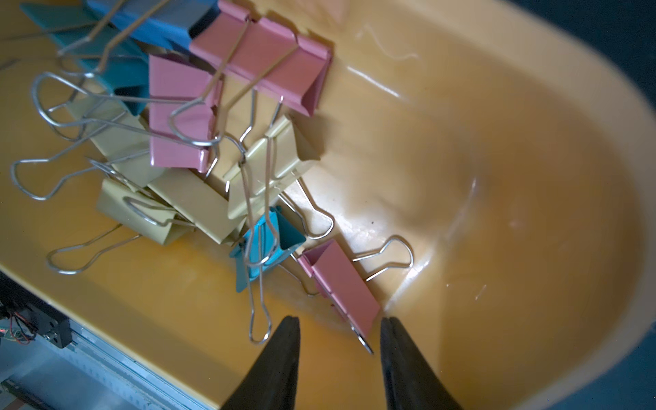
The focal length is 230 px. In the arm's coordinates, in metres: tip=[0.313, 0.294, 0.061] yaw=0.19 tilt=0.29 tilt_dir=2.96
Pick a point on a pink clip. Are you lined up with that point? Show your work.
Pink clip: pixel (295, 80)
Spot straight below the gripper: (352, 268)
Gap right in the image ≈ -0.026 m
Gap up in the image ≈ 0.092 m
Image right, in the arm's axes = (cos(yaw), sin(yaw)) = (cos(0.19), sin(0.19)) = (0.982, 0.189)
Image up, in the arm's axes = (-sin(yaw), cos(yaw)) = (-0.189, 0.982)
Move = gap right * image right + gap up * image up = -0.026 * (0.982, 0.189) + 0.092 * (-0.189, 0.982) = (-0.043, 0.085) m
Target = tip + move = (0.313, 0.294) + (-0.043, 0.085) = (0.270, 0.379) m
Length of the move = sqrt((-0.043)^2 + 0.085^2) = 0.095 m
Lined up (within 0.02 m)? 0.095 >= 0.02, so no
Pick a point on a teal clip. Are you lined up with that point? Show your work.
Teal clip: pixel (292, 238)
Spot straight below the gripper: (352, 268)
Gap right in the image ≈ -0.034 m
Gap up in the image ≈ 0.017 m
Image right, in the arm's axes = (cos(yaw), sin(yaw)) = (cos(0.19), sin(0.19)) = (0.982, 0.189)
Image up, in the arm's axes = (-sin(yaw), cos(yaw)) = (-0.189, 0.982)
Move = gap right * image right + gap up * image up = -0.034 * (0.982, 0.189) + 0.017 * (-0.189, 0.982) = (-0.037, 0.010) m
Target = tip + move = (0.313, 0.294) + (-0.037, 0.010) = (0.276, 0.304) m
Length of the move = sqrt((-0.037)^2 + 0.010^2) = 0.038 m
Lined up (within 0.02 m)? 0.038 >= 0.02, so no
